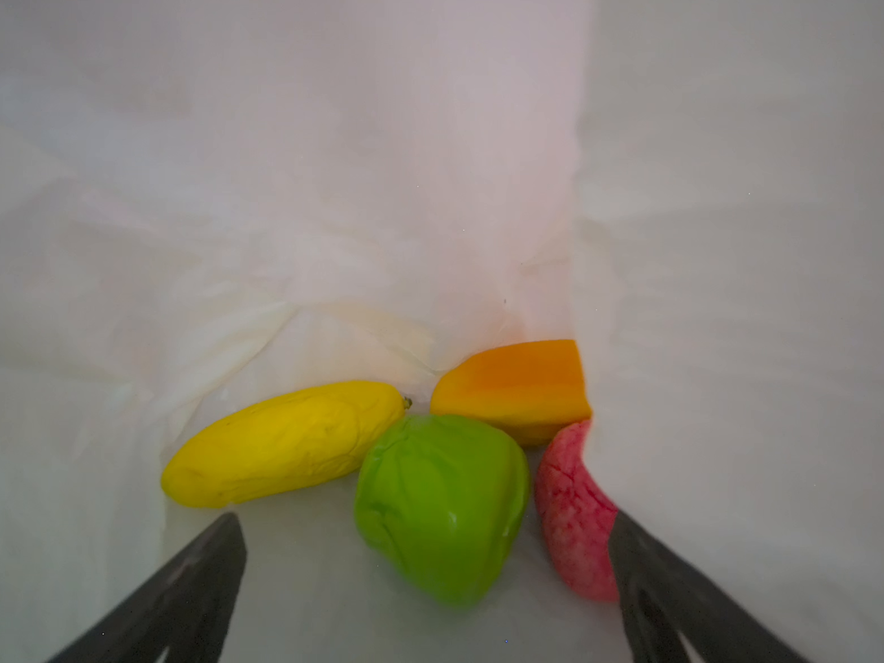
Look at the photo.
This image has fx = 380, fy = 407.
Question: If the camera were centred on the wrinkled yellow oblong fruit located at (298, 440) and should pan to centre the cracked pink-red round fruit located at (576, 511), which pan direction would be an error, left or right?
Answer: left

Question: Rotate the picture 270 degrees clockwise. Does the wrinkled yellow oblong fruit located at (298, 440) end up below or above the soft green toy fruit located at (445, 471)?
Answer: below

Question: In the camera view, is neither 'the gripper is left of the cracked pink-red round fruit located at (576, 511)' nor 'the cracked pink-red round fruit located at (576, 511) is right of the gripper' false?
Answer: yes

